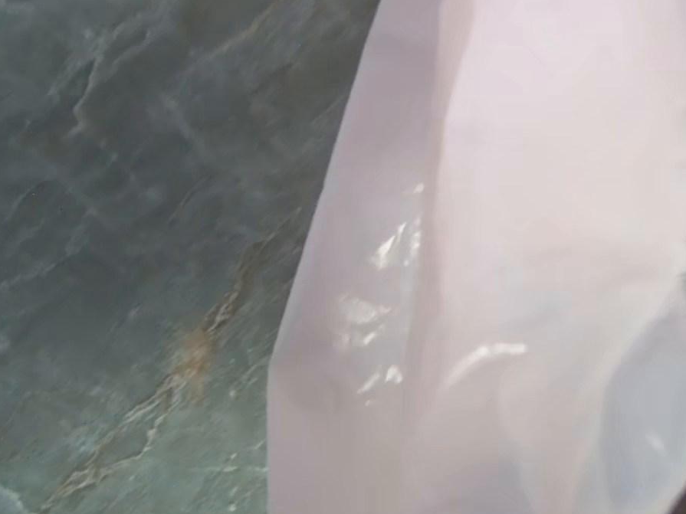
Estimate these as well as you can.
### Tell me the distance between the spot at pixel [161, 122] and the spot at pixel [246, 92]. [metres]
Straight line: 0.026 m.

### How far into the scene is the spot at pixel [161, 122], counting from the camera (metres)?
The depth is 0.174 m.

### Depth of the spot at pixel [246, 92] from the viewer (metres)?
Around 0.171 m.

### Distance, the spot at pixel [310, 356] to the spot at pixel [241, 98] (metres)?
Roughly 0.079 m.

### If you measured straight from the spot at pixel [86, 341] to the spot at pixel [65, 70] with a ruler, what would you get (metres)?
Best guess: 0.076 m.

